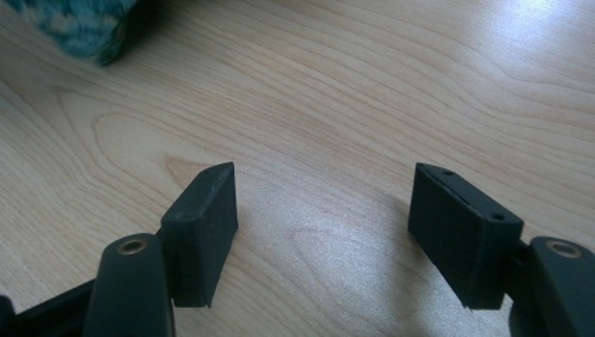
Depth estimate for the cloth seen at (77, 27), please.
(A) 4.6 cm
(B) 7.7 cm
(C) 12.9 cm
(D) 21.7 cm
C

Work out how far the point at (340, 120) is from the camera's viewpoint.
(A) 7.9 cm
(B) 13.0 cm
B

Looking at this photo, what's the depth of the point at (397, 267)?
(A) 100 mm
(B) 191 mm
A

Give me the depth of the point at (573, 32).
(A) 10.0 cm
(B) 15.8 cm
B

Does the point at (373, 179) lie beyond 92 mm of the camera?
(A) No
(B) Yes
B

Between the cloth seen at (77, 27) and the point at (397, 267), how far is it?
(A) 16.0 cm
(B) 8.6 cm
A

